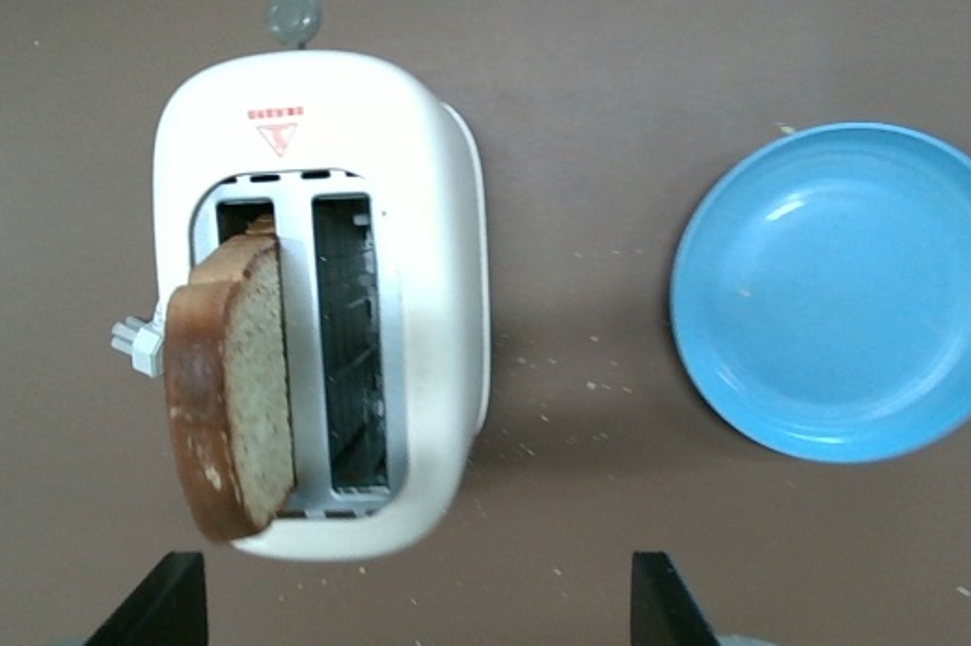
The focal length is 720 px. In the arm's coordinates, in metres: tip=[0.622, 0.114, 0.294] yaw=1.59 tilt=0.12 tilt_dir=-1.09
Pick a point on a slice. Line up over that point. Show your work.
Slice: pixel (226, 347)
Spot straight below the gripper: (500, 326)
Error right in the image: about -0.076 m
Error up in the image: about 0.035 m, after correcting for the viewing angle (in raw pixels, the point is below the landing spot)
Image right, in the arm's axes = (cos(yaw), sin(yaw)) = (cos(1.59), sin(1.59)) = (-0.019, 1.000)
Image up, in the arm's axes = (-sin(yaw), cos(yaw)) = (-1.000, -0.019)
Move = error right * image right + error up * image up = -0.076 * (-0.019, 1.000) + 0.035 * (-1.000, -0.019) = (-0.034, -0.077) m
Goal = tip + move = (0.622, 0.114) + (-0.034, -0.077) = (0.588, 0.037) m
Length of the move = sqrt((-0.034)^2 + (-0.077)^2) = 0.084 m
Lined up before the move (within 0.02 m)? 0.084 >= 0.02, so no
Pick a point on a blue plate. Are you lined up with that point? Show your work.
Blue plate: pixel (852, 278)
Spot straight below the gripper: (500, 326)
Error right in the image: about 0.212 m
Error up in the image: about 0.030 m
Image right, in the arm's axes = (cos(yaw), sin(yaw)) = (cos(1.59), sin(1.59)) = (-0.019, 1.000)
Image up, in the arm's axes = (-sin(yaw), cos(yaw)) = (-1.000, -0.019)
Move = error right * image right + error up * image up = 0.212 * (-0.019, 1.000) + 0.030 * (-1.000, -0.019) = (-0.034, 0.211) m
Goal = tip + move = (0.622, 0.114) + (-0.034, 0.211) = (0.588, 0.325) m
Length of the move = sqrt((-0.034)^2 + 0.211^2) = 0.214 m
Lined up (within 0.02 m)? 0.214 >= 0.02, so no
